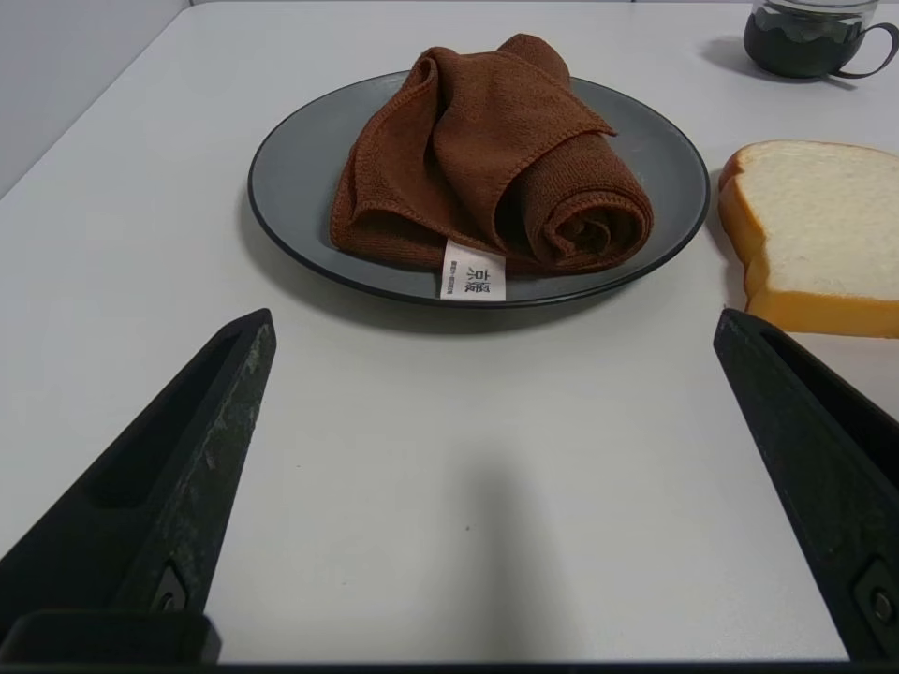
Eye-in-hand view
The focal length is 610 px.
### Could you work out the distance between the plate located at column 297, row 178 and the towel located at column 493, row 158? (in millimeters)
106

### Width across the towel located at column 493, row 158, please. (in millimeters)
123

